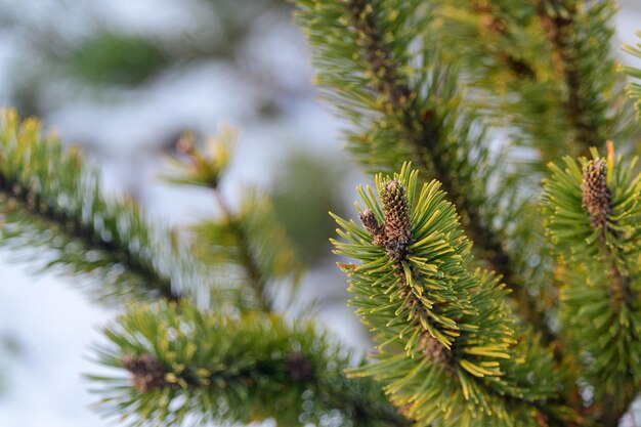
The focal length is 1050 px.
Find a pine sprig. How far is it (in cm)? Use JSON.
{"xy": [242, 228], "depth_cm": 43.6}
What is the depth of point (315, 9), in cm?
32.3
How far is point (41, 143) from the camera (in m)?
0.377
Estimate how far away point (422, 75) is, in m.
0.343
